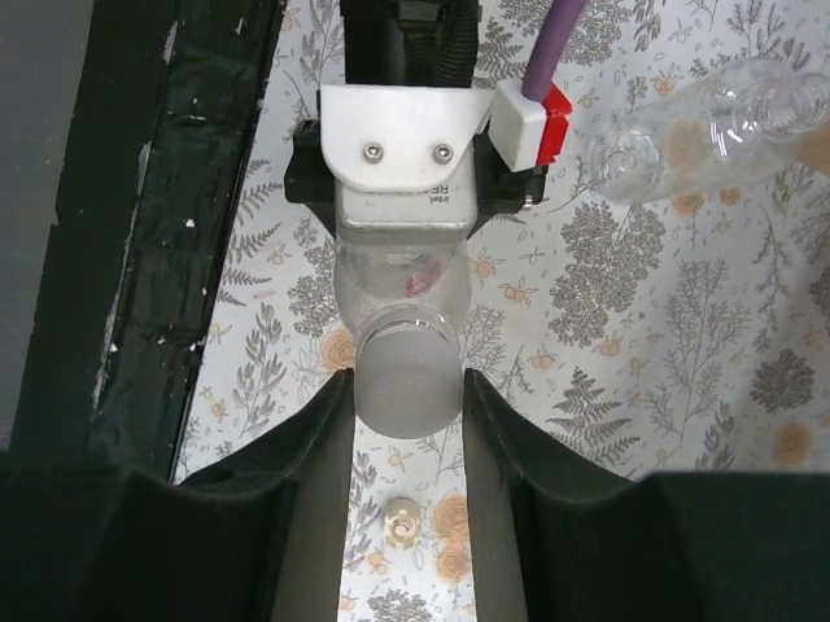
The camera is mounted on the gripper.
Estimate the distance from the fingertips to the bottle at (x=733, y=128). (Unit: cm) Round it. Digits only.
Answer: 24
